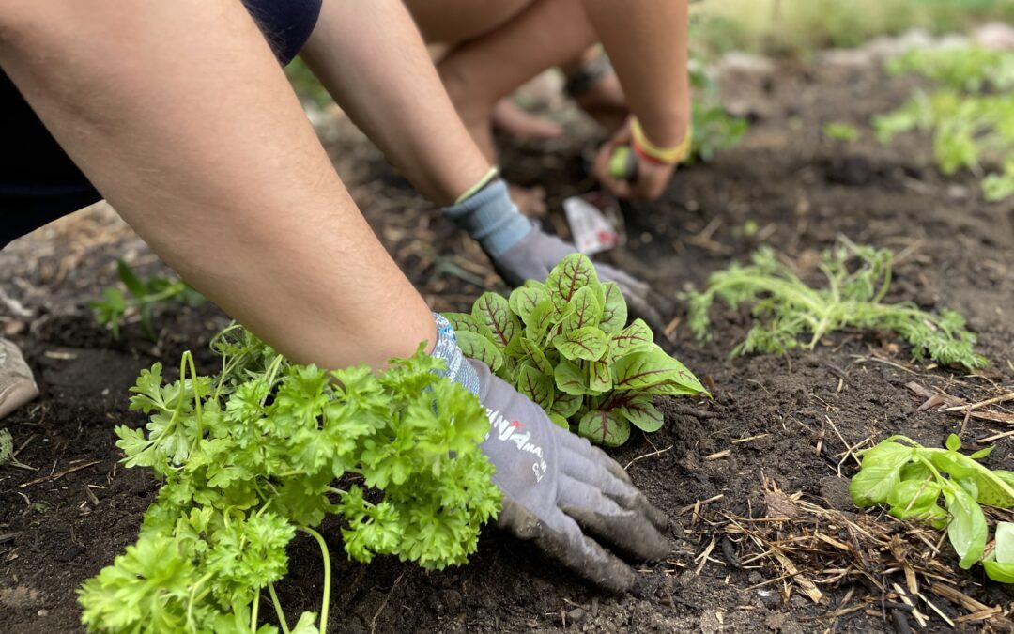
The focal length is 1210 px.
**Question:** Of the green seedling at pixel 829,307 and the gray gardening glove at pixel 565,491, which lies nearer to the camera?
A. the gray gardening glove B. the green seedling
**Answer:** A.

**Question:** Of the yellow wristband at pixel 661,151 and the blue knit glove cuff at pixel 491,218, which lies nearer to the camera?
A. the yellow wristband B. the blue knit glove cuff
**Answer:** B.

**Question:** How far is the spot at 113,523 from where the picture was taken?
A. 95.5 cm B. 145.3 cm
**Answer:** A.

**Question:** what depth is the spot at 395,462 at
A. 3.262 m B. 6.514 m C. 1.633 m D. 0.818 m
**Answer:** D.

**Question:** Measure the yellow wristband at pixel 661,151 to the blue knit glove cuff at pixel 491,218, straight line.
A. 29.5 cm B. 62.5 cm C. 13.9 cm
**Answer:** A.

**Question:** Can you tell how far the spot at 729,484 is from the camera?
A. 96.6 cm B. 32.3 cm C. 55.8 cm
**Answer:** A.

